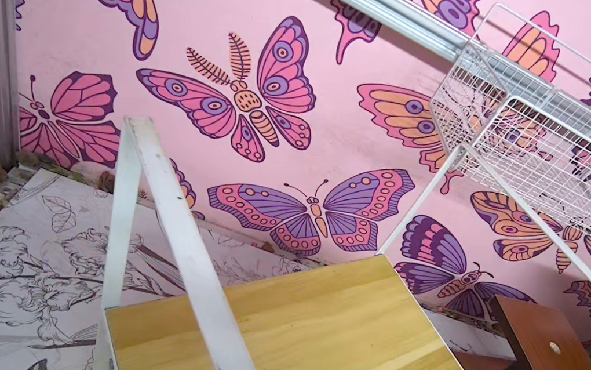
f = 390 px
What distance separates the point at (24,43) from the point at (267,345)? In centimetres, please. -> About 48.2 cm apart.
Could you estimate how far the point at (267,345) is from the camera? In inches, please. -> Estimated at 11.7 in.
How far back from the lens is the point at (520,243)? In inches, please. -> 25.7 in or so.
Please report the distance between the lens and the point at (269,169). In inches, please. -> 23.9 in from the camera.
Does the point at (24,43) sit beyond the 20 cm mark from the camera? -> yes
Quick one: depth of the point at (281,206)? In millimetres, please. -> The camera is 642 mm from the point at (281,206).
